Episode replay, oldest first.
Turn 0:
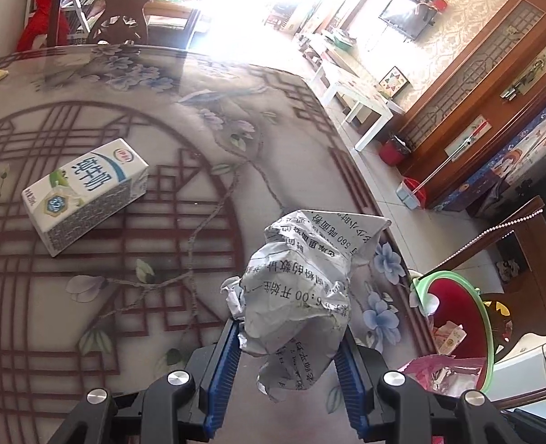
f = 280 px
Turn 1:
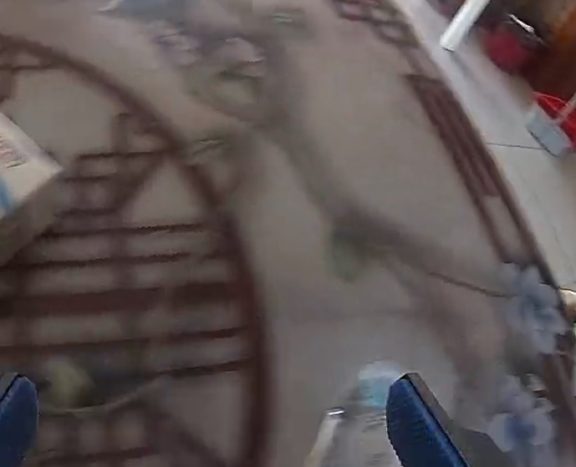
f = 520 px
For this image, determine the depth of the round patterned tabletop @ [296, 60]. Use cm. 37.0
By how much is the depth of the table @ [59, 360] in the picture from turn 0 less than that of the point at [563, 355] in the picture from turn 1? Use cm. 17.0
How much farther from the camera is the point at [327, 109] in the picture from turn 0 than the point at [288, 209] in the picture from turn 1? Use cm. 221.5
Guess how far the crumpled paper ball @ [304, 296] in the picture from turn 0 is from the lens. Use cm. 8.6
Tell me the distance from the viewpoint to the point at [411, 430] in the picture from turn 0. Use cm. 4.5
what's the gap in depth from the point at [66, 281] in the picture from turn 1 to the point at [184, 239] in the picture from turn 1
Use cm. 3.5
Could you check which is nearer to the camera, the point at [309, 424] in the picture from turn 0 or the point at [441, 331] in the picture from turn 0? point at [309, 424] in the picture from turn 0
